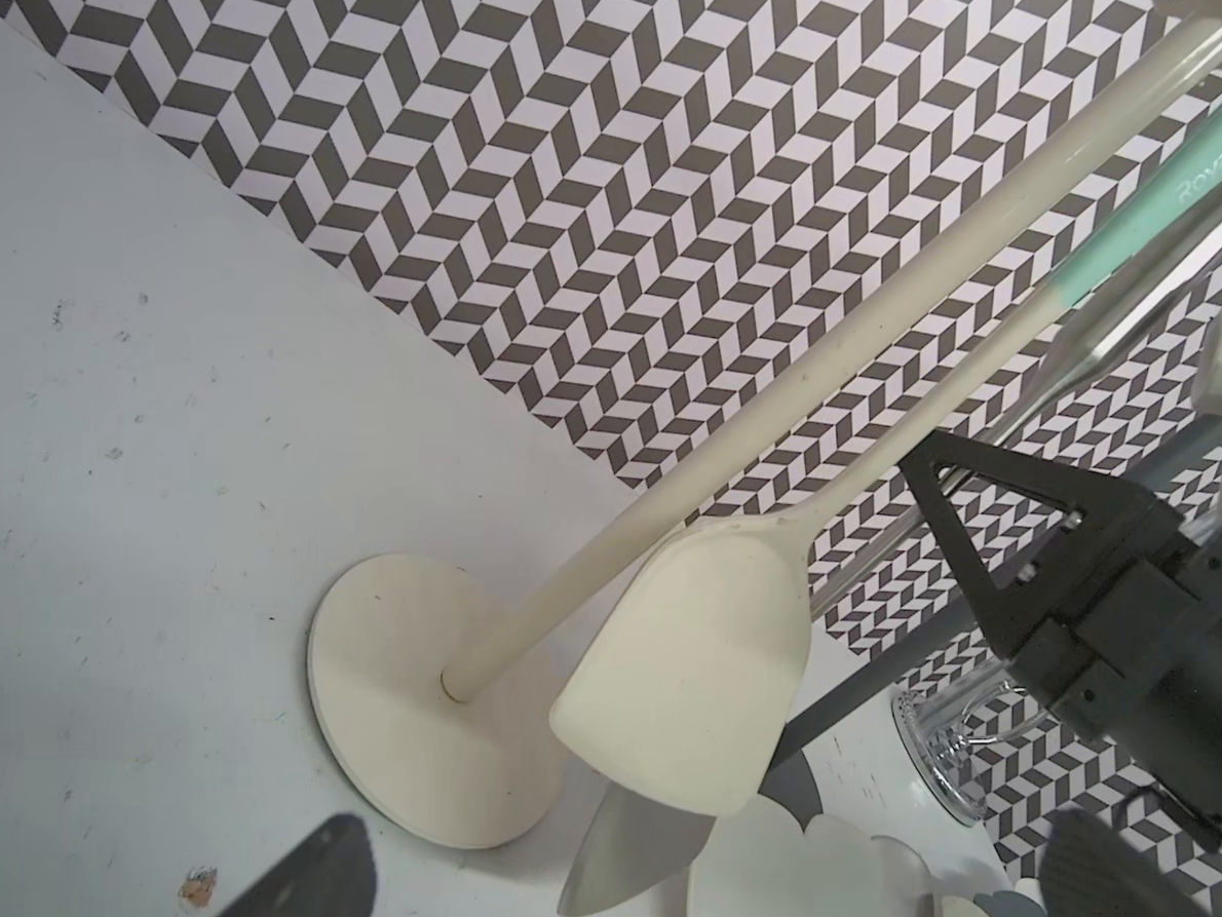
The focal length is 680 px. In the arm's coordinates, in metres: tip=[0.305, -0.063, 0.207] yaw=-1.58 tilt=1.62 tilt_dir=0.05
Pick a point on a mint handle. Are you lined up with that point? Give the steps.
Mint handle: pixel (1196, 172)
Spot straight below the gripper: below the image
Error right in the image ≈ 0.052 m
Error up in the image ≈ 0.142 m
Image right, in the arm's axes = (cos(yaw), sin(yaw)) = (cos(-1.58), sin(-1.58)) = (-0.009, -1.000)
Image up, in the arm's axes = (-sin(yaw), cos(yaw)) = (1.000, -0.009)
Move = error right × image right + error up × image up = 0.052 × (-0.009, -1.000) + 0.142 × (1.000, -0.009) = (0.142, -0.053) m
New position = tip + move = (0.305, -0.063) + (0.142, -0.053) = (0.447, -0.116) m
Length of the move = √(0.142² + (-0.053)²) = 0.152 m
Lined up (within 0.02 m)? 0.152 ≥ 0.02, so no
